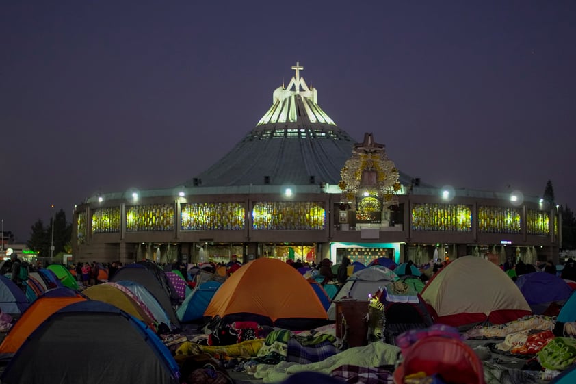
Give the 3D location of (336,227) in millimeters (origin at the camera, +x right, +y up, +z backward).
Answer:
(3211, -2335, -57375)

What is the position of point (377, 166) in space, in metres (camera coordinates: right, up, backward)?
(5.35, 1.50, -51.94)

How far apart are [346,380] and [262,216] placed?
48.6m

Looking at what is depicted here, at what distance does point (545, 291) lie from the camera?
20.2 meters

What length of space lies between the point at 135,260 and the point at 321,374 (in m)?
59.9

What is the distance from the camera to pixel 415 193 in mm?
59406

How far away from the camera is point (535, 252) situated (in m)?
66.2

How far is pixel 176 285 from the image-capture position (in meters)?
24.8

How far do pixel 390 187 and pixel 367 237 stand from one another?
5319 mm

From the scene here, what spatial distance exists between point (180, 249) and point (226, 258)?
347 cm

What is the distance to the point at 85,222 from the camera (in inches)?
2643

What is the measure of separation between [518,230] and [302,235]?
16.5 m

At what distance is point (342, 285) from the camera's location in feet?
79.0

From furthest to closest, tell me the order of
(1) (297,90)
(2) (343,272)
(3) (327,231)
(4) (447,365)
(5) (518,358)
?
(1) (297,90) → (3) (327,231) → (2) (343,272) → (5) (518,358) → (4) (447,365)

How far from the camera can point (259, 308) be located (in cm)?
1656

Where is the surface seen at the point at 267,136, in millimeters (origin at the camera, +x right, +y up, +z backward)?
(-1665, 4573, -72125)

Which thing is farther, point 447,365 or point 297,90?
point 297,90

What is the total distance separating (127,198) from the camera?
62.4 meters

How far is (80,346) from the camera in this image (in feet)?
32.9

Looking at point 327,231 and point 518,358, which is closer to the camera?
point 518,358

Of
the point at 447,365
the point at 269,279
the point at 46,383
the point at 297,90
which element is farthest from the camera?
the point at 297,90

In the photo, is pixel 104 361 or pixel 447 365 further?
pixel 104 361

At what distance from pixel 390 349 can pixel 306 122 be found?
206 ft
